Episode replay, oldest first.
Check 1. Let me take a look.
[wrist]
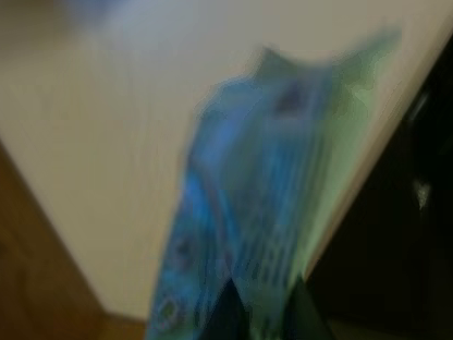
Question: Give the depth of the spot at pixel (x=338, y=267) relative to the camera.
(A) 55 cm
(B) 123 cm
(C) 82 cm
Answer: A

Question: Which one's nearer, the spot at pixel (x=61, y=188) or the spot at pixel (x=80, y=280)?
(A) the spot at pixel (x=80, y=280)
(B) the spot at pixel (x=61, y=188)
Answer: B

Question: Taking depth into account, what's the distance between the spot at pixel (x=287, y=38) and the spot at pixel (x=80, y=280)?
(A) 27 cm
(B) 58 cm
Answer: B

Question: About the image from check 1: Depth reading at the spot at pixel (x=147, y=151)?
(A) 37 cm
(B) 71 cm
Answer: A

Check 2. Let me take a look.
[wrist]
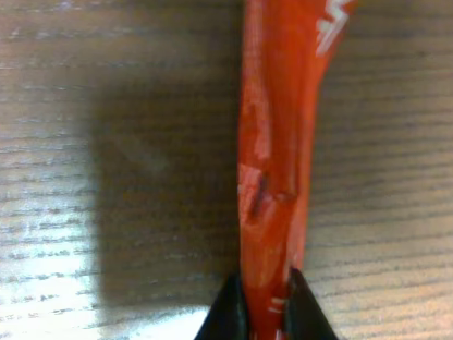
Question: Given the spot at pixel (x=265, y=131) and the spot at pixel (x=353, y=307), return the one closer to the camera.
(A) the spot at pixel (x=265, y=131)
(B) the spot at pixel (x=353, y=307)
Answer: A

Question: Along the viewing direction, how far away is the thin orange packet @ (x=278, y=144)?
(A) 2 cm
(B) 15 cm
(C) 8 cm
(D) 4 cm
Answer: C

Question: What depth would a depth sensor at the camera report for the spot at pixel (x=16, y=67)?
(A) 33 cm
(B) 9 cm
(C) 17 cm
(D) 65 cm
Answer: B

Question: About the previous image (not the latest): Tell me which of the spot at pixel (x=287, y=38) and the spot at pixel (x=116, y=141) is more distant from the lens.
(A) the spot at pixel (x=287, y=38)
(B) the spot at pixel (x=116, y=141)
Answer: B

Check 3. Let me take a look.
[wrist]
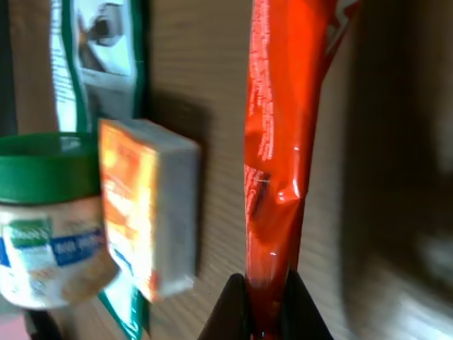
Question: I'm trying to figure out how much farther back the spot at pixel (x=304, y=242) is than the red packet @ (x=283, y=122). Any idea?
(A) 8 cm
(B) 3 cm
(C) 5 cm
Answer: C

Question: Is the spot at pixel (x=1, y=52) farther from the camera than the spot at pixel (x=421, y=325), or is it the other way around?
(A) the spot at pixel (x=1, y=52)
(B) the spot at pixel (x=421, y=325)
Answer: A

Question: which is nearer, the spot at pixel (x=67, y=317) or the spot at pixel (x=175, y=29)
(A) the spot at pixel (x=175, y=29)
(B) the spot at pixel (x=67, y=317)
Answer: A

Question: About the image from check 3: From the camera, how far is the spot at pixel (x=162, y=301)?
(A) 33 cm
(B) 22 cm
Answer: B

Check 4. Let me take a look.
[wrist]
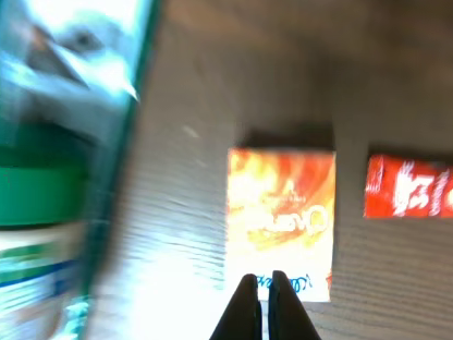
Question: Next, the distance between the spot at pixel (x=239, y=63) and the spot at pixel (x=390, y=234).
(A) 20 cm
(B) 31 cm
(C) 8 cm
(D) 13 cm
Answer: D

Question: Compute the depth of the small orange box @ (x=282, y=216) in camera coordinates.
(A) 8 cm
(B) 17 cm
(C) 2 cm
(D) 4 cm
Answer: B

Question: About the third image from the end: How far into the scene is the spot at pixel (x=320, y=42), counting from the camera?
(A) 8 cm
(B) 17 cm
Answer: A

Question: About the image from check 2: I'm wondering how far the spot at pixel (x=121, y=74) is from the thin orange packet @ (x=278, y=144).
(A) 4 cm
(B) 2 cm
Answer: A

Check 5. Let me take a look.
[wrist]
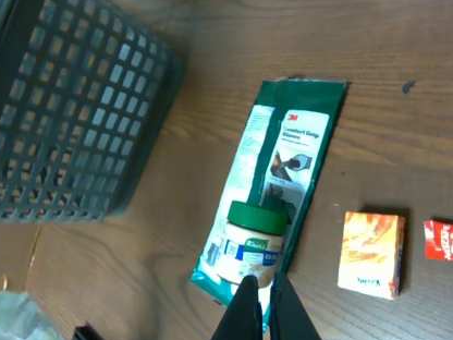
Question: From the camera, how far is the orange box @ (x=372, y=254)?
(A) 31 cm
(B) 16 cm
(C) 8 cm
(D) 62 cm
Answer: A

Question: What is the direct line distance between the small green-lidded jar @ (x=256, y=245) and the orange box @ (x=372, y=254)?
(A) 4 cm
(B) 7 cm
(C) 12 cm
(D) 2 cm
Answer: C

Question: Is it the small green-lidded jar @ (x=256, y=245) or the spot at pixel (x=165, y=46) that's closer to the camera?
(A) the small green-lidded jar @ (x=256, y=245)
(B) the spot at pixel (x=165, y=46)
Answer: A

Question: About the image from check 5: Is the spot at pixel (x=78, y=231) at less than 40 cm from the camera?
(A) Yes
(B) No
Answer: B

